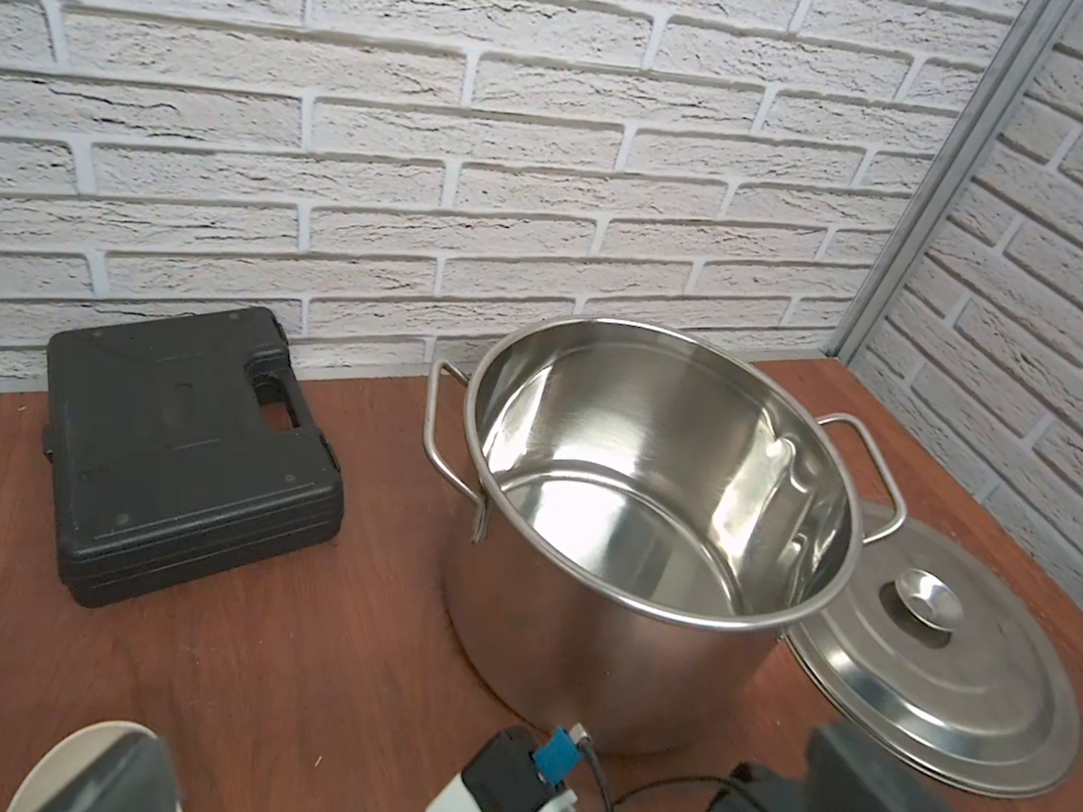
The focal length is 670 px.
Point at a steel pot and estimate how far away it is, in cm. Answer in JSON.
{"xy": [669, 527], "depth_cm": 59.9}
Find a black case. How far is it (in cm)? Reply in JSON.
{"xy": [186, 490], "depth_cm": 46.6}
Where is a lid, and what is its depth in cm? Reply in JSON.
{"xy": [926, 651], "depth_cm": 54.8}
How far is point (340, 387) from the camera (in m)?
0.658
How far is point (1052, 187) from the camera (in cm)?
68.4
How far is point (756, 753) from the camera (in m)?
0.472
